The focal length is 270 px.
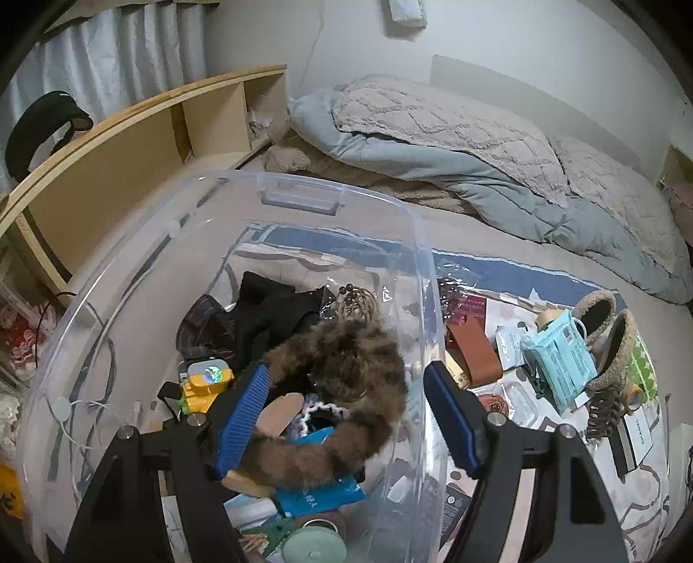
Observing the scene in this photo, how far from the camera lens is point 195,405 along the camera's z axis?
0.205 m

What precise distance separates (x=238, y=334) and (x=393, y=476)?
8.64 inches

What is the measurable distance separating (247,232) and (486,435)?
522 millimetres

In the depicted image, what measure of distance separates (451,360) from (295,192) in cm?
28.9

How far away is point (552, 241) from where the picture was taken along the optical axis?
22.71 inches

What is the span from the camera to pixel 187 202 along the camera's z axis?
239mm

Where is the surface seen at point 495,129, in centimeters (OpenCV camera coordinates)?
(40.8, -45.2, 52.6)

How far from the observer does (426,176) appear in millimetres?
578

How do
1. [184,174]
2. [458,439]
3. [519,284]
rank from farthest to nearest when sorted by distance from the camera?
[184,174], [519,284], [458,439]

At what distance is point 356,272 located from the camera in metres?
0.432

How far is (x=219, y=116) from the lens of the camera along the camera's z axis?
0.639 meters

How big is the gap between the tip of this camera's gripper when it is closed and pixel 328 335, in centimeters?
9.1

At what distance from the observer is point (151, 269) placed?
215 mm

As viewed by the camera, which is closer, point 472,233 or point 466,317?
point 466,317

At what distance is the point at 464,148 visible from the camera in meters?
0.536

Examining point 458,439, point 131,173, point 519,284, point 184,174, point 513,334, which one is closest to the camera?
point 458,439

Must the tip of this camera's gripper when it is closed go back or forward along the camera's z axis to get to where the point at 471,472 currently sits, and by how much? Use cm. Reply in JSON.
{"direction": "back", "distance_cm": 6.8}

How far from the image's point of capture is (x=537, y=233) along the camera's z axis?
56.2 centimetres

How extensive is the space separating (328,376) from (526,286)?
435 millimetres

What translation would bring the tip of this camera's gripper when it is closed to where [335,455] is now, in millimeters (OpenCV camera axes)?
(-5, 56, 2)

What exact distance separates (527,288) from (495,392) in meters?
0.248

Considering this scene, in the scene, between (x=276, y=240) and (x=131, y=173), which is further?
(x=131, y=173)

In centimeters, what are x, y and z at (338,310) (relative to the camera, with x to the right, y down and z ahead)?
(-0.6, 1.3, 26.5)

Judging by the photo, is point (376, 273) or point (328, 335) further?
point (376, 273)

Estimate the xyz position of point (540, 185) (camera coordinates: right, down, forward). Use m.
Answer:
(0.531, -0.301, 0.525)

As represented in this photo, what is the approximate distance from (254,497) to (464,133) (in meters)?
0.798

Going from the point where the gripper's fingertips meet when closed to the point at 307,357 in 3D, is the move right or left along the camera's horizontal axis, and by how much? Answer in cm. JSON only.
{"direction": "left", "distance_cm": 3.3}
